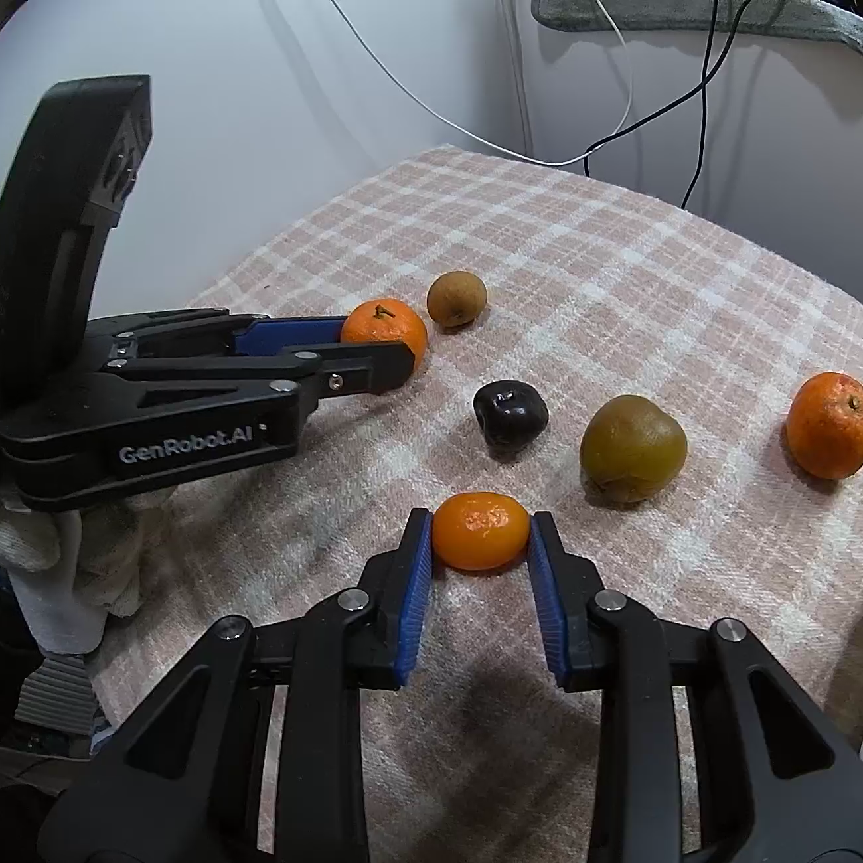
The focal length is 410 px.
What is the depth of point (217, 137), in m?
0.21
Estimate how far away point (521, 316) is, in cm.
18.1
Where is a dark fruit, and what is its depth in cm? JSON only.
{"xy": [511, 411], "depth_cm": 13.2}
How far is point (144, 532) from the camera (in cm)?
14.3
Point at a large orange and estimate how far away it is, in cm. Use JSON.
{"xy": [386, 318], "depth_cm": 15.8}
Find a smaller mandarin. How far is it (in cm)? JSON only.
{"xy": [478, 528], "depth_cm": 10.9}
